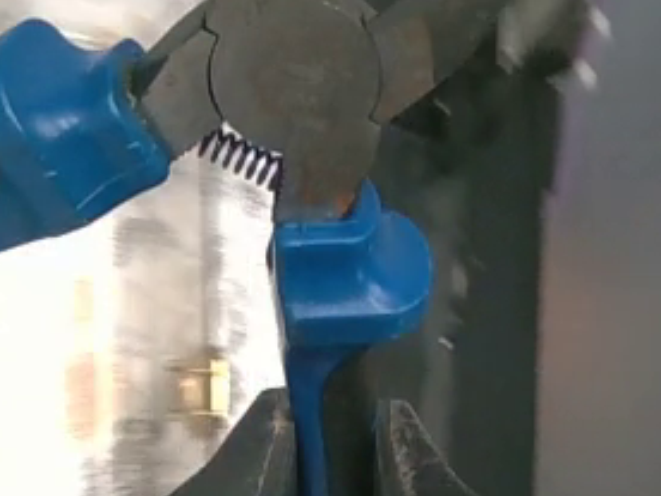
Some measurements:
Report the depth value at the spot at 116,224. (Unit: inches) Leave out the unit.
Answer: 16.4
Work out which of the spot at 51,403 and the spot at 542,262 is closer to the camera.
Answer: spot at 51,403
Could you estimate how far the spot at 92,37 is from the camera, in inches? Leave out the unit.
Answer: 16.9
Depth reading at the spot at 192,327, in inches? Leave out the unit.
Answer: 16.6
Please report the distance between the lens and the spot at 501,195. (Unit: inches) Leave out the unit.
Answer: 20.4
